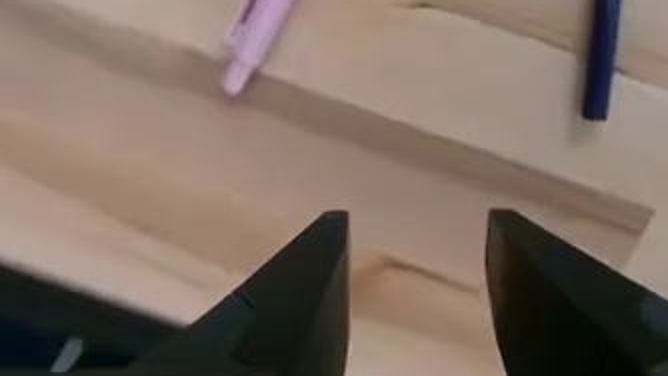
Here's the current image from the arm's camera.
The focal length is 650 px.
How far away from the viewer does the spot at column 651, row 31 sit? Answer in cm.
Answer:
The spot at column 651, row 31 sits about 18.0 cm away.
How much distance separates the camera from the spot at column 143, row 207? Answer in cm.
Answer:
Its depth is about 22.0 cm.
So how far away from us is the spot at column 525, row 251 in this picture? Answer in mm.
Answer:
About 87 mm.
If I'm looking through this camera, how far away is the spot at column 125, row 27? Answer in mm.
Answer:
That's 198 mm.
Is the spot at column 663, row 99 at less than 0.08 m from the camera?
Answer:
No.
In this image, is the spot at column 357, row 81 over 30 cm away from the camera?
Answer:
No.
